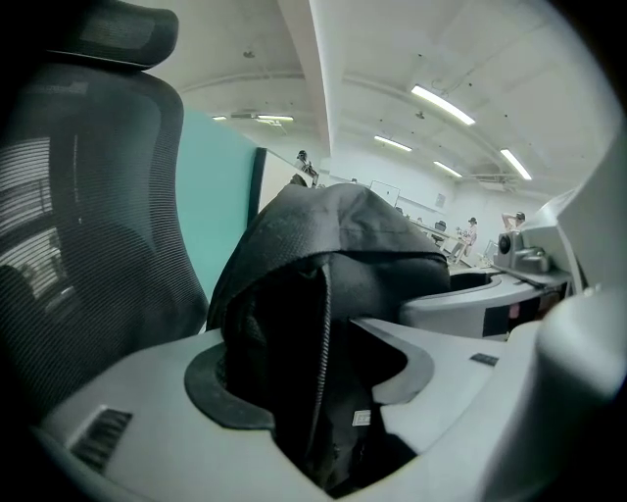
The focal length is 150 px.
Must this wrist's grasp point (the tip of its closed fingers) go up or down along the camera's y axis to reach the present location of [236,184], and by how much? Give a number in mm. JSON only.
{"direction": "up", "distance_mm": 337}

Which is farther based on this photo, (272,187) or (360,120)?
(360,120)

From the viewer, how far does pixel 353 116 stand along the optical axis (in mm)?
3330

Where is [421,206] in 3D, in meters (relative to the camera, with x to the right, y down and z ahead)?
(4.192, -1.595, 4.770)

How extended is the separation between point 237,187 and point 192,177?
0.261 m

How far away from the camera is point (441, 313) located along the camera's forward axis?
71mm

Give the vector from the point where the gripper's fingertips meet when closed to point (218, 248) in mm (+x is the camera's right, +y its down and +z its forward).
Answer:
(-421, -52, 486)

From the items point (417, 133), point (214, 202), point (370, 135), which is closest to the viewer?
point (214, 202)

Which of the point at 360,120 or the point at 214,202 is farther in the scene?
the point at 360,120

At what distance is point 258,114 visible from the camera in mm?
3519

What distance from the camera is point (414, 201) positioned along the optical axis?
476.6cm

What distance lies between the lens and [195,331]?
0.240m

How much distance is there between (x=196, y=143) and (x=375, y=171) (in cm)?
563.5

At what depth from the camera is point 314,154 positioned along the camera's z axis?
15.211 ft

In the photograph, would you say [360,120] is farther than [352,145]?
No

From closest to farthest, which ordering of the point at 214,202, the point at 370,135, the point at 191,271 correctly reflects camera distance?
the point at 191,271
the point at 214,202
the point at 370,135

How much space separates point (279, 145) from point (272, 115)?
1.101 m

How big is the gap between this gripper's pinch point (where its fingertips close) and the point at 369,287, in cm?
4.3

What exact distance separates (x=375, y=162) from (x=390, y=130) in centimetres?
120.9

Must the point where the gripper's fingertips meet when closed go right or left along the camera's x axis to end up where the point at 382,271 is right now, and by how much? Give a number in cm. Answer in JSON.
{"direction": "right", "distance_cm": 4.8}

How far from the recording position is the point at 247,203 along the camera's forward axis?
729mm

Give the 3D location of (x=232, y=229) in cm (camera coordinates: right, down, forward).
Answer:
(-38.3, -8.9, 66.5)

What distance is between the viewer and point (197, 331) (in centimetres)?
24.9

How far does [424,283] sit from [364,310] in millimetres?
57

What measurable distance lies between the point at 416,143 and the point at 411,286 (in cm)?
577.9

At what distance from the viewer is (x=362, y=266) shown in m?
0.109

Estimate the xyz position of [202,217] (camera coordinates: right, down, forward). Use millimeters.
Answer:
(-390, -111, 452)
